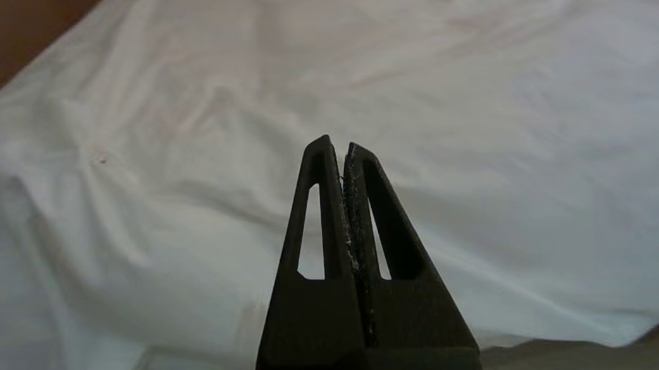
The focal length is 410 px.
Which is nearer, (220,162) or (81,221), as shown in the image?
(81,221)

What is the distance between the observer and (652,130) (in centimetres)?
39.4

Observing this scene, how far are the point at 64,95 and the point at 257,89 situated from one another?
0.221 meters

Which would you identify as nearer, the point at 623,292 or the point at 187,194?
the point at 187,194

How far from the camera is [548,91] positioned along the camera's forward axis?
0.425 meters

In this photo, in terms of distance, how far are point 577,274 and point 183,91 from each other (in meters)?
0.488

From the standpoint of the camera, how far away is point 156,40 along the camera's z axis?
0.660m

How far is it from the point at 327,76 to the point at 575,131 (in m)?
0.268

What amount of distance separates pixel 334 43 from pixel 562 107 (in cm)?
30.3

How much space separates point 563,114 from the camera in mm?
408

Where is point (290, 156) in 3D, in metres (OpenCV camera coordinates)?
(-0.037, -0.026, 0.386)

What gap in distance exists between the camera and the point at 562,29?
0.494 m

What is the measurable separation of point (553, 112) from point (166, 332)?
42.1 centimetres

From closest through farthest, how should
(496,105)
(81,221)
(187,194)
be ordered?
(81,221)
(187,194)
(496,105)

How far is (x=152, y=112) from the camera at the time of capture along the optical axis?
468 millimetres

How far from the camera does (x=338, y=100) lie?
1.445ft

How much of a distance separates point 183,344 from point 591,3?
2.259 feet

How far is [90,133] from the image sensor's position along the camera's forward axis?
376 mm

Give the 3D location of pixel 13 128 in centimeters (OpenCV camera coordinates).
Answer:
(-30.7, -5.5, 37.9)

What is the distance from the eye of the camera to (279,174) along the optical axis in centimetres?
38.1

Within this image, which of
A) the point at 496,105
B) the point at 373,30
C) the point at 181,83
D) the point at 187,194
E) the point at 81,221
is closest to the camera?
the point at 81,221

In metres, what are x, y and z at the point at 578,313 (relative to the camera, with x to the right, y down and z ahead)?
(0.252, 0.130, 0.423)

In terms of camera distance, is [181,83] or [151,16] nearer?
[181,83]
